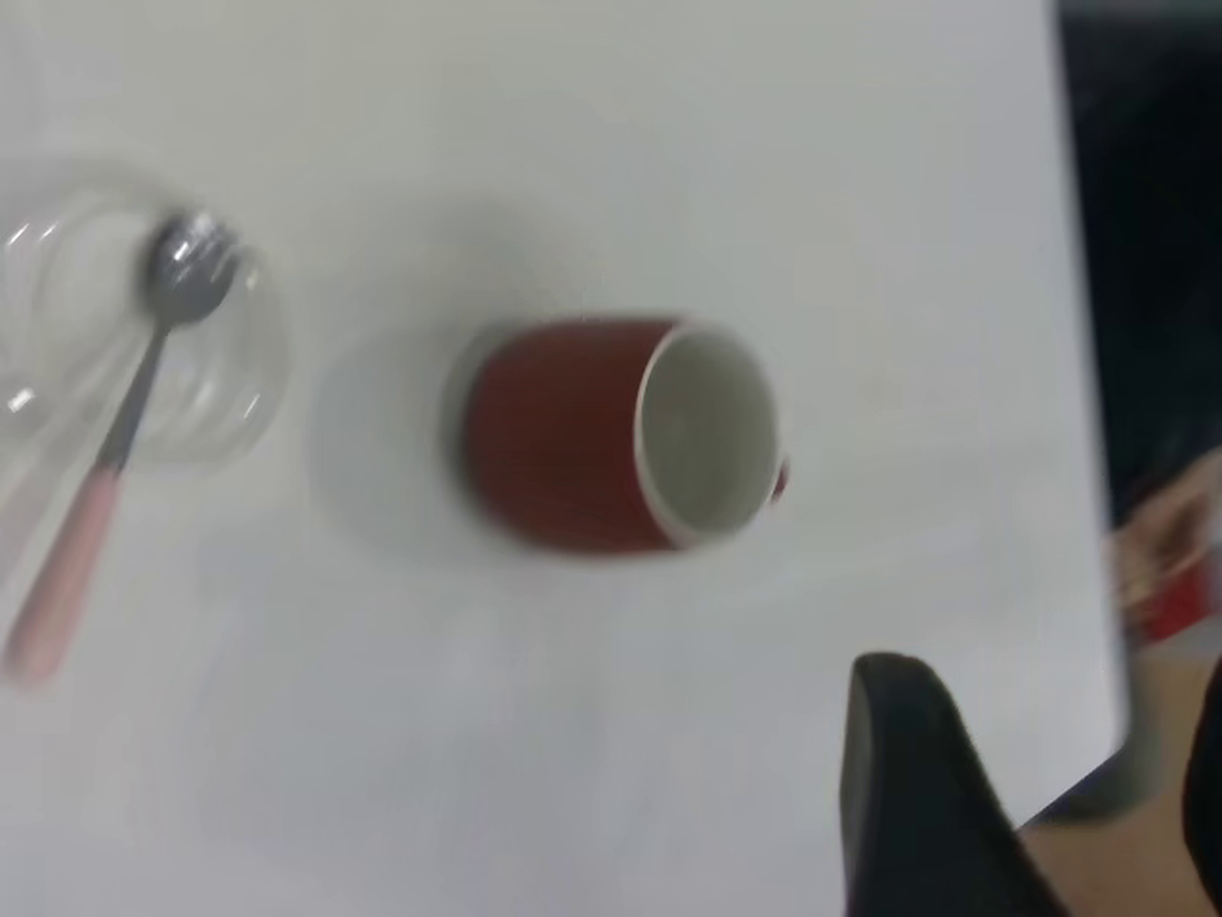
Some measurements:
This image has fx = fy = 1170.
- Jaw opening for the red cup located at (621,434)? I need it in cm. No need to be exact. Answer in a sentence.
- That'd be about 8 cm.
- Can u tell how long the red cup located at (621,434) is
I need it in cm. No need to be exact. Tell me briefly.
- Around 11 cm, longest side.
